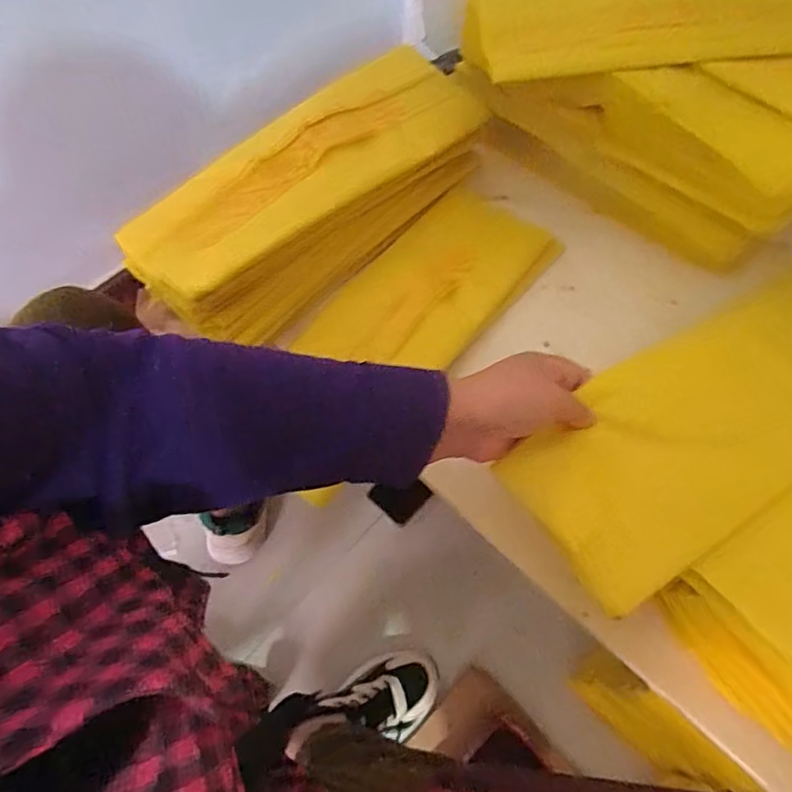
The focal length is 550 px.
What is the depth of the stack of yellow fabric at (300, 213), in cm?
55.0
